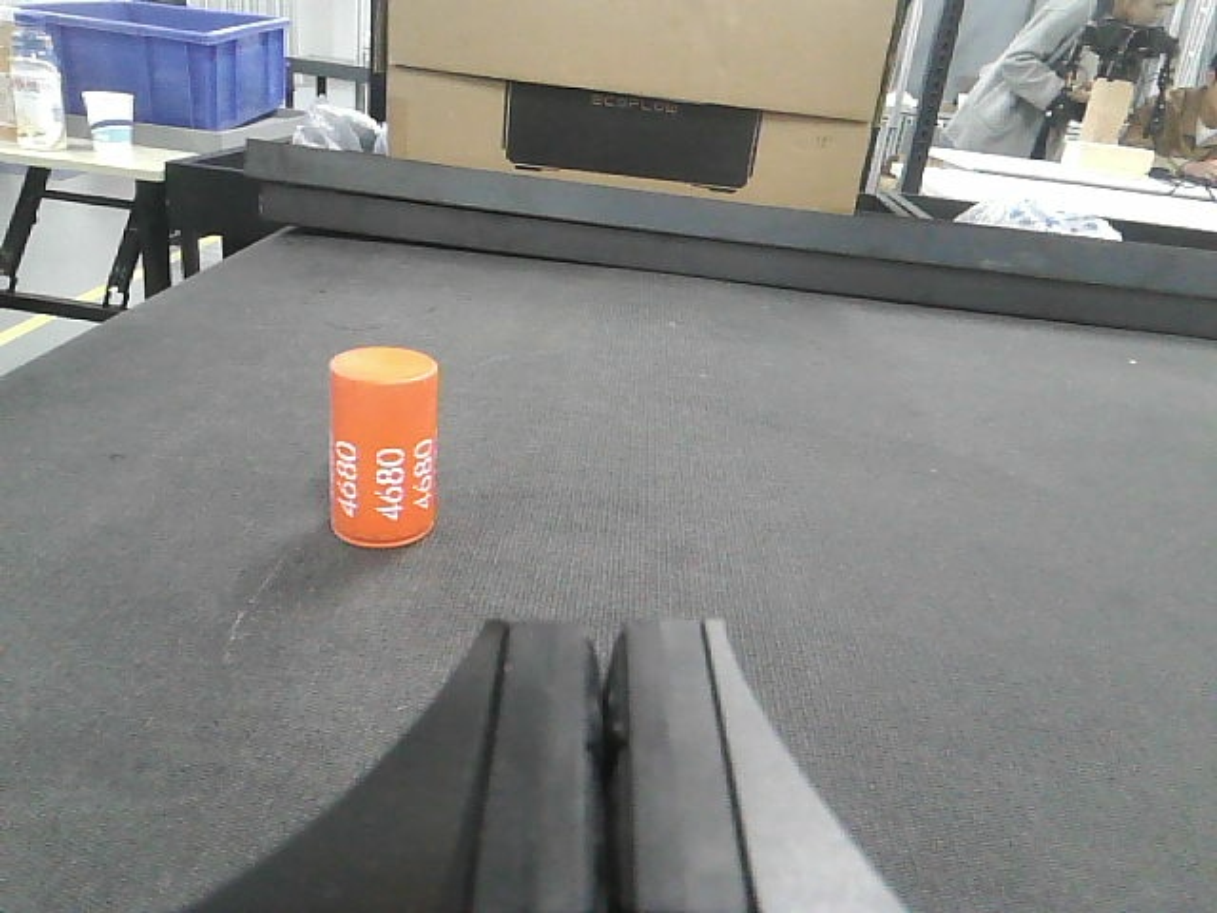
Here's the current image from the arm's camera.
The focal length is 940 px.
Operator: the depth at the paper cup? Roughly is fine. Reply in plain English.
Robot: The range from the camera to the paper cup is 5 ft.
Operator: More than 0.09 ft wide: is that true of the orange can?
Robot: Yes.
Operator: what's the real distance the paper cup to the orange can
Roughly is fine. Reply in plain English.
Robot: The vector from the paper cup to the orange can has a length of 4 ft.
